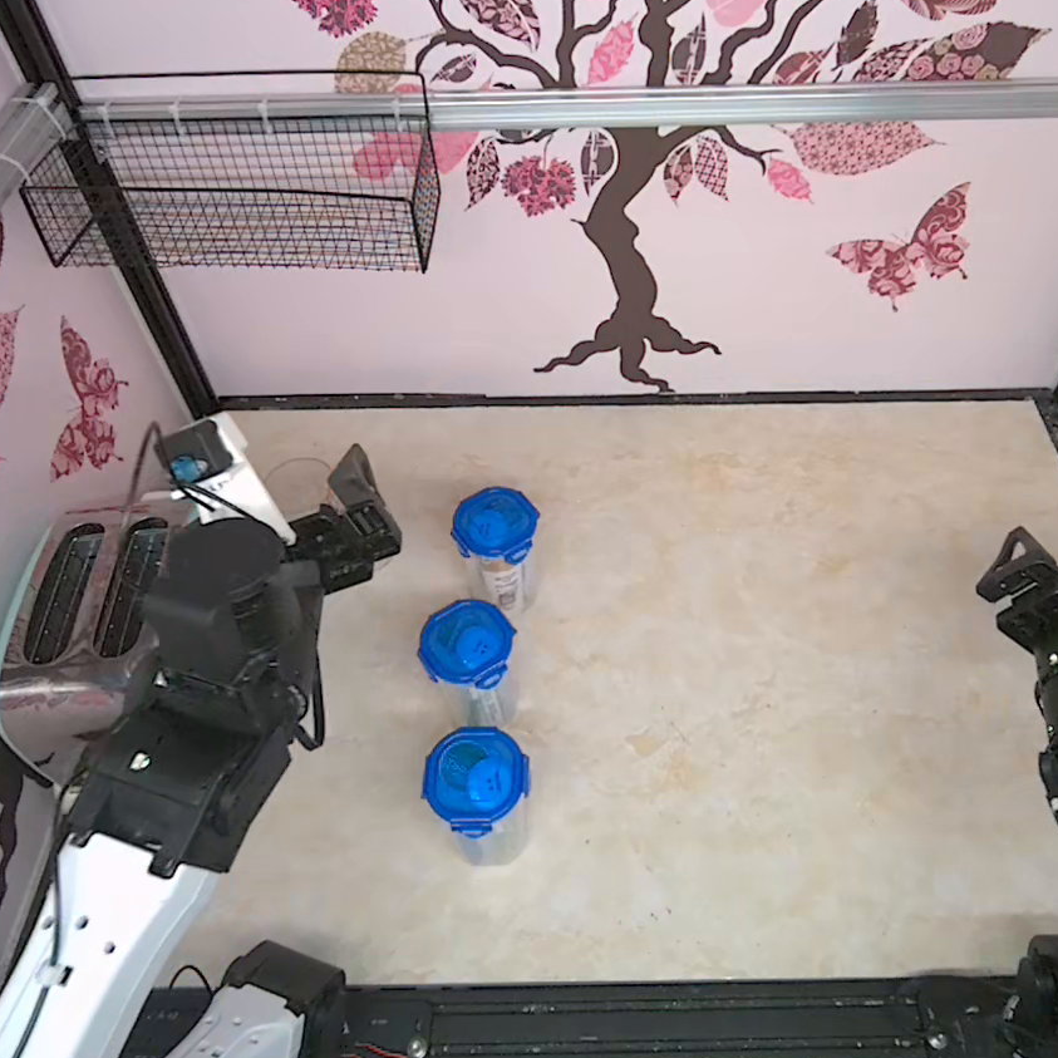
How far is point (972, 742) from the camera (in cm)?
92.3
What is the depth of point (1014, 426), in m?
1.216
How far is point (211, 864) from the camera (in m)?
0.462
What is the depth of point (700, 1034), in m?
0.770
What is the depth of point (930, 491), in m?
1.139
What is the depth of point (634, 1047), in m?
0.766
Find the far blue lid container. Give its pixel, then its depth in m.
(498, 529), 0.922 m
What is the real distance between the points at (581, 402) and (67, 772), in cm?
74.0
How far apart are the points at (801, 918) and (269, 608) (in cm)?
59.9
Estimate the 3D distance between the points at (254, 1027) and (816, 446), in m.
0.882
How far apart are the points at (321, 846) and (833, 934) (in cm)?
48.1
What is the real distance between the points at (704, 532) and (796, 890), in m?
0.416
